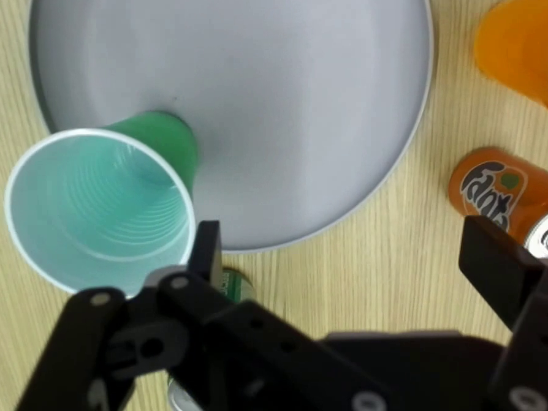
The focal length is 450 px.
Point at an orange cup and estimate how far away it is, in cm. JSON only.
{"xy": [523, 43], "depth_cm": 23.4}
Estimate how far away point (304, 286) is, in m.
0.370
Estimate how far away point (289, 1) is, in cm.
29.5
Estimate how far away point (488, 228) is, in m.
0.146
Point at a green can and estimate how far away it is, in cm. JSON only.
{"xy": [232, 284], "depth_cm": 34.1}
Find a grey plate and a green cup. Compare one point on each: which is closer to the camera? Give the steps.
Grey plate: pixel (253, 80), depth ≈ 31.3 cm
Green cup: pixel (100, 209), depth ≈ 27.1 cm
Comparison: 27.1 < 31.3
Answer: green cup
